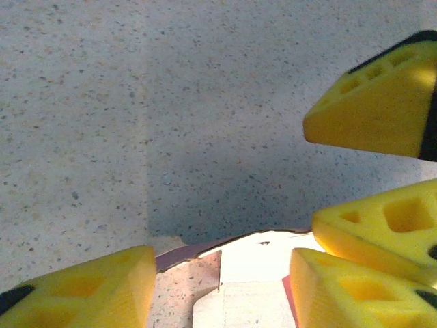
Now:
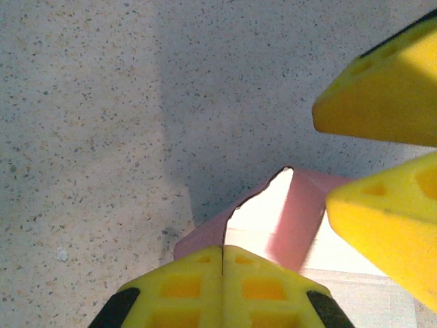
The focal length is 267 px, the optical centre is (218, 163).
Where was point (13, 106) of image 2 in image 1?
[136, 39]
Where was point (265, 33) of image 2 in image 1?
[345, 19]
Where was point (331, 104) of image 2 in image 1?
moved
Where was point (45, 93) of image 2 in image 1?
[162, 32]
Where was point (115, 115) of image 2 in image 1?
[218, 65]
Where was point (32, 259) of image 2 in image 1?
[142, 177]
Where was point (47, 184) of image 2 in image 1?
[158, 114]
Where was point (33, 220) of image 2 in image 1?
[145, 143]
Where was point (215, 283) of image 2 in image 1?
on the gripper
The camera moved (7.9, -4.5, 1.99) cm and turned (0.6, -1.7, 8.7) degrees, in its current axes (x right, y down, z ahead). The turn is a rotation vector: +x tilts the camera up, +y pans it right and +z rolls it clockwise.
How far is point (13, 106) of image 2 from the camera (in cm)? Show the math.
Match in image 1: (136, 39)
Lens distortion: small
With the camera's turn undone = (136, 39) rotated by (-0.6, 1.7, -8.7) degrees = (128, 57)
Shift in x = 128 - 13 = 115 px
Pixels from centre = 128 - 218 = -90 px
Depth = (focal length × move right - pixels from centre × move ahead) / shift = (267 × 7.9 - (-90) × 1.99) / 115 = (2109.3 - (-179.1)) / 115 = 2288.4 / 115 = 19.9 cm
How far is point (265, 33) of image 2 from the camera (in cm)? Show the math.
Match in image 1: (345, 19)
Lens distortion: small
With the camera's turn undone = (345, 19) rotated by (-0.6, 1.7, -8.7) degrees = (331, 2)
Shift in x = 331 - 265 = 66 px
Pixels from centre = 331 - 218 = 113 px
Depth = (focal length × move right - pixels from centre × move ahead) / shift = (267 × 7.9 - 113 × 1.99) / 66 = (2109.3 - 224.87) / 66 = 1884.43 / 66 = 28.6 cm
